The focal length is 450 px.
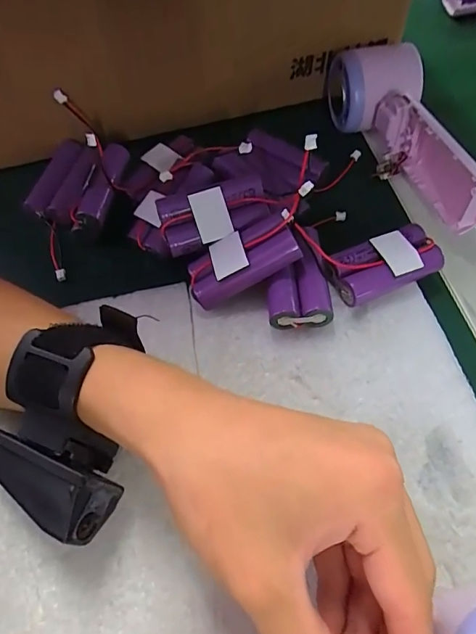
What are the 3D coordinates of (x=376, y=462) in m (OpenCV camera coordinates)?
(0.045, 0.048, 0.146)

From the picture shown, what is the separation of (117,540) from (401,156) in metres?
0.313

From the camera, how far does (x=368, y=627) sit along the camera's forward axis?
0.168 metres

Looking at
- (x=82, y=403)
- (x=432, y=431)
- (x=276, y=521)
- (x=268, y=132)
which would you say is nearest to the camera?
(x=276, y=521)

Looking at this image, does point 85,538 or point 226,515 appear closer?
point 226,515

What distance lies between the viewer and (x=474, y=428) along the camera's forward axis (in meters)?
0.236

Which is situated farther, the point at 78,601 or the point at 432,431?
the point at 432,431

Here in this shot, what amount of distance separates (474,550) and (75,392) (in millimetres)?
195

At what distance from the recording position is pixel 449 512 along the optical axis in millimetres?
216

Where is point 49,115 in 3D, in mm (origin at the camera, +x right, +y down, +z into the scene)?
(-136, -146, 324)

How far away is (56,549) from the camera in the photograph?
0.704 ft

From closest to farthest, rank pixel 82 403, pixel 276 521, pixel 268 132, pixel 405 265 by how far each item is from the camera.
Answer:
1. pixel 276 521
2. pixel 82 403
3. pixel 405 265
4. pixel 268 132

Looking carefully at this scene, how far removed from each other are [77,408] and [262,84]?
0.295 metres

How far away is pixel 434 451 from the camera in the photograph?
9.15 inches

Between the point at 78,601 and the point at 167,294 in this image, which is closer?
the point at 78,601

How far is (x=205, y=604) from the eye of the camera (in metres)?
0.203

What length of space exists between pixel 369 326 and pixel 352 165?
14.8 centimetres

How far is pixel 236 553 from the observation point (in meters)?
0.143

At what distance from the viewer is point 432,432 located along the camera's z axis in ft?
0.774

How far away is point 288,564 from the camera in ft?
0.464

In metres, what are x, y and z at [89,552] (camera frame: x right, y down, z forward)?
(-0.071, 0.113, 0.215)

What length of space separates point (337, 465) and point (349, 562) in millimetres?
57

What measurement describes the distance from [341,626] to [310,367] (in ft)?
0.404
